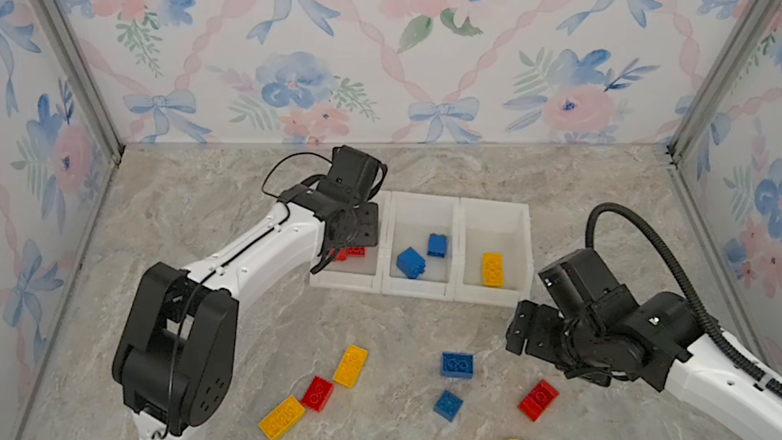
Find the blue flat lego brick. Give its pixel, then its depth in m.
(454, 366), 0.914 m
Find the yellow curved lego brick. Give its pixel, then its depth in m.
(494, 267), 1.027 m
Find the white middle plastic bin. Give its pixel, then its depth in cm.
(423, 231), 108.8 cm
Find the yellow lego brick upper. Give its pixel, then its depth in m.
(351, 367), 0.911 m
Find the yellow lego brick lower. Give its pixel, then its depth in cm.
(275, 424), 85.6 cm
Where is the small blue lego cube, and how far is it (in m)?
(449, 405), 0.873 m
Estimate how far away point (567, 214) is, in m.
1.130
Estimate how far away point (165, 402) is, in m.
0.517
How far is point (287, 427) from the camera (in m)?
0.858
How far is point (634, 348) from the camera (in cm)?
54.4
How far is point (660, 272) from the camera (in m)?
1.045
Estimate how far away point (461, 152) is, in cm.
123.4
